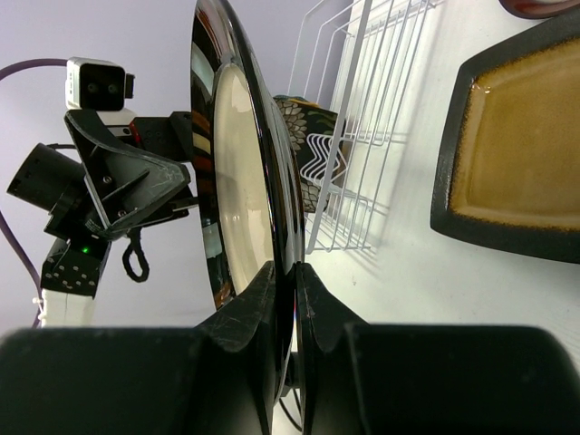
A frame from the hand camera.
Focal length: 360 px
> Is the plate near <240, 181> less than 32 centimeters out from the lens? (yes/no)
yes
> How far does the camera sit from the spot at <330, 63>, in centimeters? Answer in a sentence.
From the viewpoint of this photo, the spot at <330, 63> is 82.8 centimeters away.
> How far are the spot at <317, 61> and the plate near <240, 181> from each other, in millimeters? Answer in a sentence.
The straight-line distance between the spot at <317, 61> and the plate near <240, 181> is 678 millimeters.
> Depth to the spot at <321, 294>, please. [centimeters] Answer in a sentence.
The distance from the camera to the spot at <321, 294> is 10.0 centimeters.
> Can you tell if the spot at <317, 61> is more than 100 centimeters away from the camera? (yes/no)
no
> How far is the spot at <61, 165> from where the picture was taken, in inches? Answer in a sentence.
Along the camera's viewing axis, the spot at <61, 165> is 13.0 inches out.
